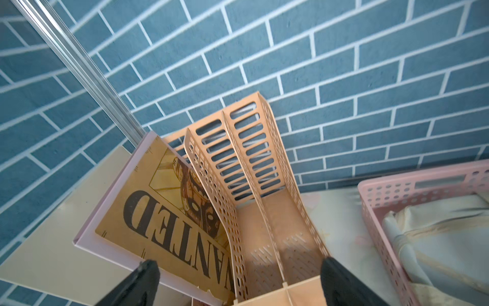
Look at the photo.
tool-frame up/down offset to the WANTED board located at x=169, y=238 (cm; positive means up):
-10.7
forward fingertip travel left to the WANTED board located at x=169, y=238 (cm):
10.9
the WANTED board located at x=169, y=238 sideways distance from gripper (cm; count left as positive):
9.8
